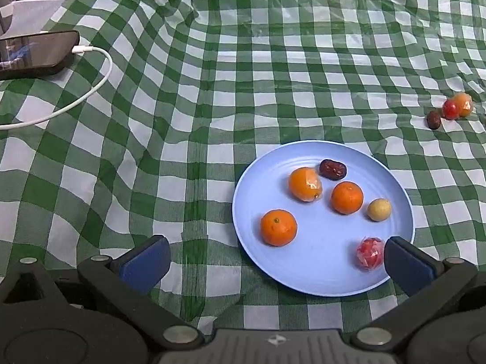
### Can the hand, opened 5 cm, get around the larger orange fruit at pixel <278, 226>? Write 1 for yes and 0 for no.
1

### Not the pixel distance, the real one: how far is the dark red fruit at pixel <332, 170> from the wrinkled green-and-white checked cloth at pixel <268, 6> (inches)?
~15.2 in

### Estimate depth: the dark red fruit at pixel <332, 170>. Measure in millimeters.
~391 mm

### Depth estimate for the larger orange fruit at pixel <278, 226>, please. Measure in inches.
~12.6 in

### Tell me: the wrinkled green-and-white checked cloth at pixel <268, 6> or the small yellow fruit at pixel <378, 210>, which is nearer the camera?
the small yellow fruit

